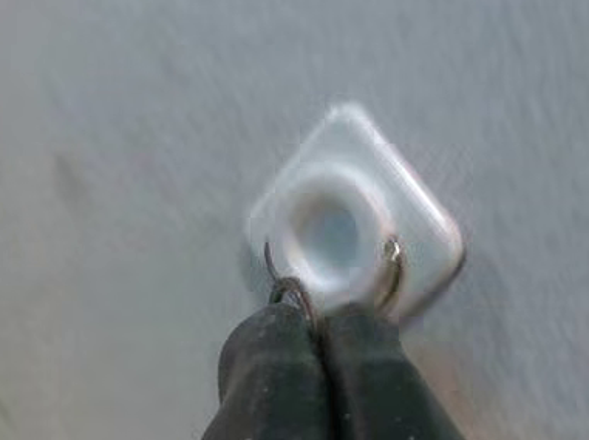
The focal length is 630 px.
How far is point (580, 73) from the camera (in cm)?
9.7
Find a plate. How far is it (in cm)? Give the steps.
Position in the image: (354, 216)
Endpoints: (309, 294), (411, 168)
Size in pixels = √((411 - 309)² + (294 - 168)²) = 162 px
True size ≈ 3.3 cm
Distance from the camera = focal length · true size / size in pixels = 630 · 3.3 / 162 = 12.8 cm
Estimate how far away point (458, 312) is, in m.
0.12
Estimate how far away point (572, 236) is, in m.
0.10
